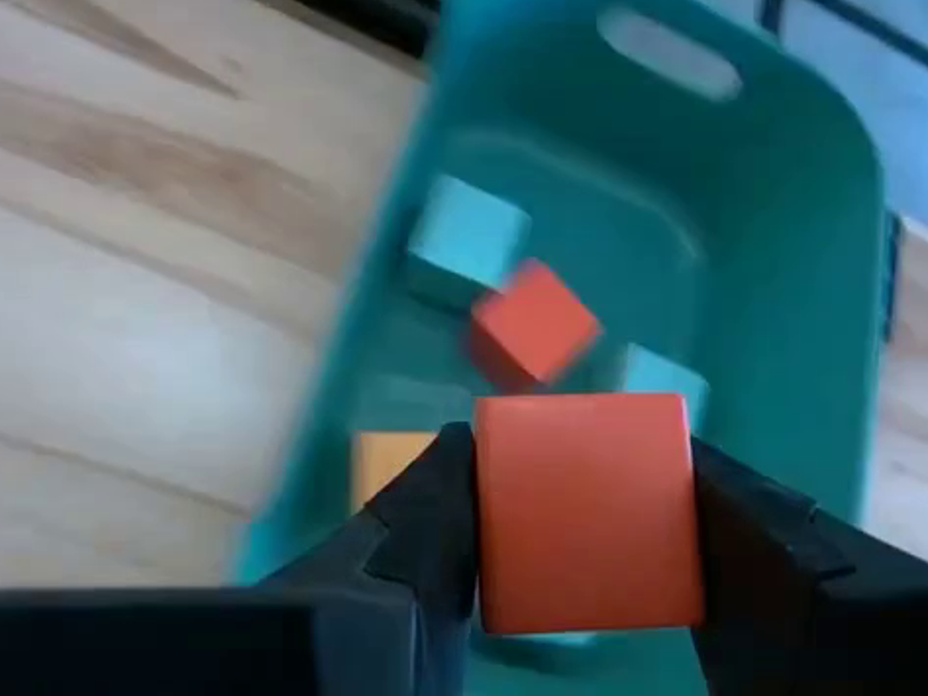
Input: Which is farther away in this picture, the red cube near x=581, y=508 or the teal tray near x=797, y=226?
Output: the teal tray
